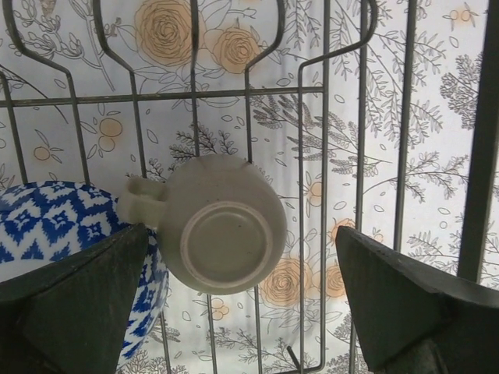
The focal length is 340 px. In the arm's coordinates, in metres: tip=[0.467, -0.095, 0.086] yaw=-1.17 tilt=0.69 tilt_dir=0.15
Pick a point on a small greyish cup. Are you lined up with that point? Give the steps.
Small greyish cup: pixel (224, 227)
Spot straight below the gripper: (238, 232)
Offset right in the image ≈ -0.007 m
Offset up in the image ≈ 0.004 m
Image right, in the arm's axes = (cos(yaw), sin(yaw)) = (cos(-1.17), sin(-1.17)) = (0.390, -0.921)
Image up, in the arm's axes = (-sin(yaw), cos(yaw)) = (0.921, 0.390)
Move = offset right · image right + offset up · image up = -0.007 · (0.390, -0.921) + 0.004 · (0.921, 0.390) = (0.001, 0.008) m
Goal = tip + move = (0.467, -0.095) + (0.001, 0.008) = (0.468, -0.087) m
Distance to move = √(0.001² + 0.008²) = 0.008 m
Lined up (within 0.02 m)? 0.008 < 0.02, so yes
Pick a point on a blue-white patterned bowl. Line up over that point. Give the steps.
Blue-white patterned bowl: pixel (28, 227)
Spot straight below the gripper: (238, 232)
Offset right in the image ≈ -0.091 m
Offset up in the image ≈ 0.004 m
Image right, in the arm's axes = (cos(yaw), sin(yaw)) = (cos(-1.17), sin(-1.17)) = (0.390, -0.921)
Image up, in the arm's axes = (-sin(yaw), cos(yaw)) = (0.921, 0.390)
Move = offset right · image right + offset up · image up = -0.091 · (0.390, -0.921) + 0.004 · (0.921, 0.390) = (-0.032, 0.085) m
Goal = tip + move = (0.467, -0.095) + (-0.032, 0.085) = (0.435, -0.010) m
Distance to move = √((-0.032)² + 0.085²) = 0.091 m
Lined up before the move (within 0.02 m)? 0.091 ≥ 0.02, so no
